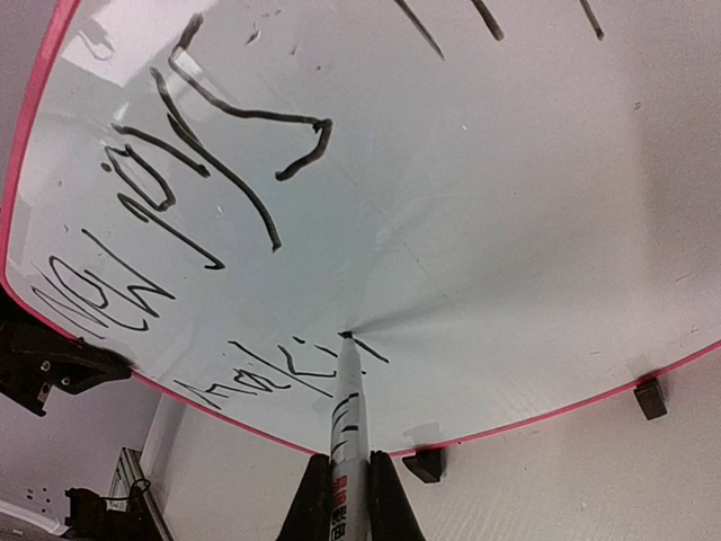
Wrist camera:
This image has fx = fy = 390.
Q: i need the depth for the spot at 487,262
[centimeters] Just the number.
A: 11.4
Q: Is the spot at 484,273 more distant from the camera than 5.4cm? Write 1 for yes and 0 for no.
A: 1
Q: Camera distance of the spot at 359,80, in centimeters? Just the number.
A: 7.7
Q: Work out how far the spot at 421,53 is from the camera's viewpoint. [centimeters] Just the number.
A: 7.1
